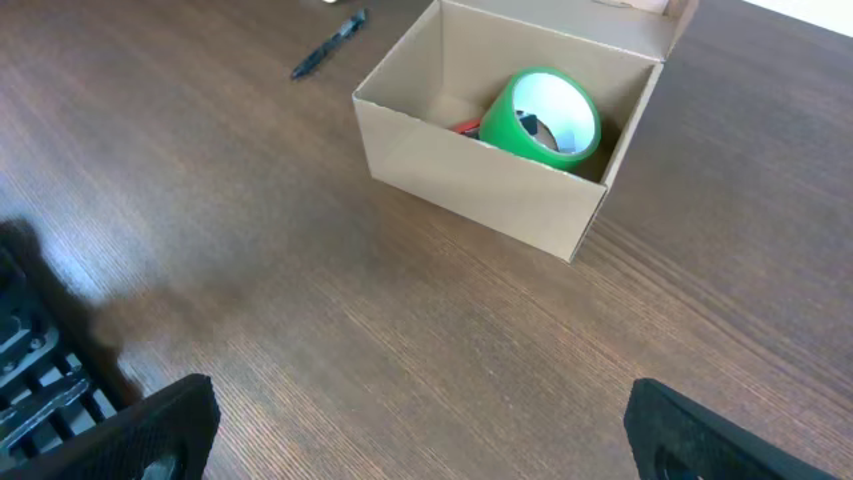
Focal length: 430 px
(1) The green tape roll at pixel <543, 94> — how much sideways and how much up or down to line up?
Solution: 100 millimeters to the right, then 31 millimeters up
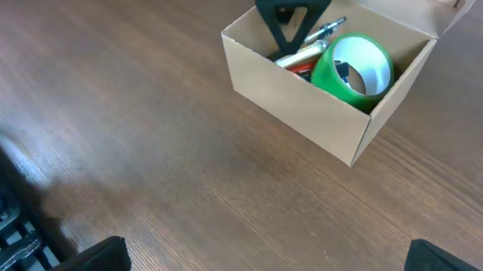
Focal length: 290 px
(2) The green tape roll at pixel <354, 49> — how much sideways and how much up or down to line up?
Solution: 106 millimeters to the right, then 28 millimeters up
